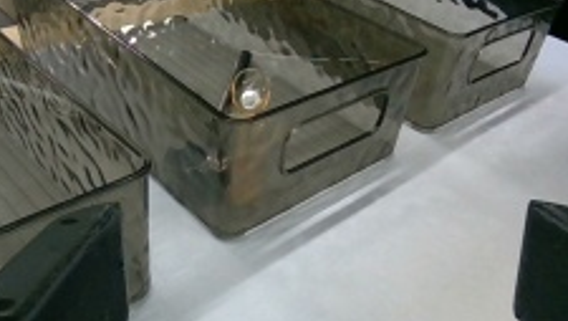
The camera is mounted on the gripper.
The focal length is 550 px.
Prompt: Tell me how much more distant pixel (124, 87) is than pixel (89, 132).
[A] 3.6 inches [B] 2.4 inches
Response: [B]

Prompt: Give me the difference in range between pixel (526, 152) and pixel (258, 266), the first being farther.
[A] 1.2 inches [B] 4.7 inches [C] 2.4 inches [D] 0.6 inches
Response: [B]

Prompt: If you measured from the camera, would pixel (188, 279) or pixel (215, 56) be closer?
[A] pixel (188, 279) [B] pixel (215, 56)
Response: [A]

Prompt: Measure pixel (215, 56) to pixel (258, 266), straight line.
[A] 9.2 inches [B] 17.0 inches
Response: [A]

Prompt: How far off is pixel (485, 304) from whoever took this picture?
[A] 6.6 inches [B] 10.9 inches
Response: [B]

Prompt: Say how far pixel (526, 152) is from pixel (89, 132).
[A] 8.4 inches [B] 12.0 inches
Response: [B]

